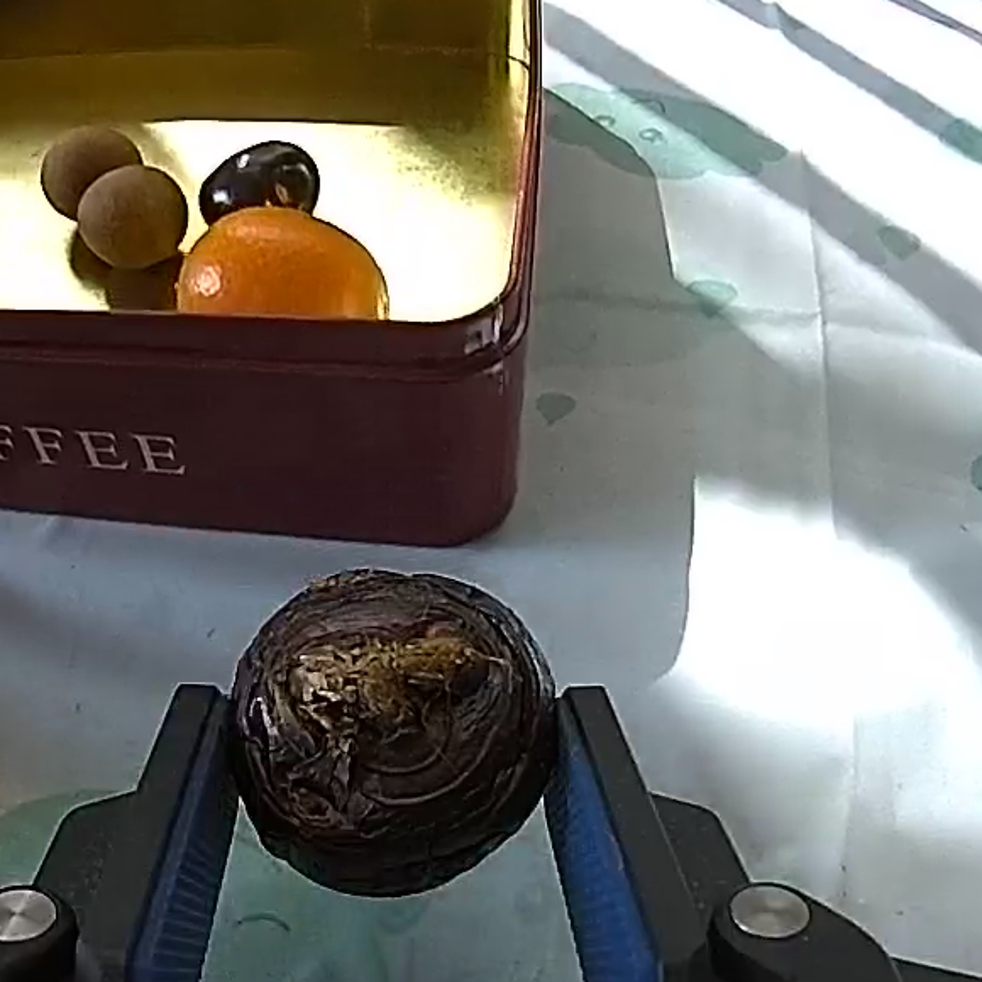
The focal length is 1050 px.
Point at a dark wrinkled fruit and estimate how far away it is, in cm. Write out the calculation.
Location: (391, 754)
Endpoints: (227, 733), (556, 733)
Size in pixels = 556 - 227 = 329 px
True size ≈ 3.6 cm
Distance = focal length × true size / size in pixels = 1050 × 3.6 / 329 = 11.5 cm
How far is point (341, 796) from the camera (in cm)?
10.5
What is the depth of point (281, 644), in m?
0.114
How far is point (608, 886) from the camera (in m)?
0.088
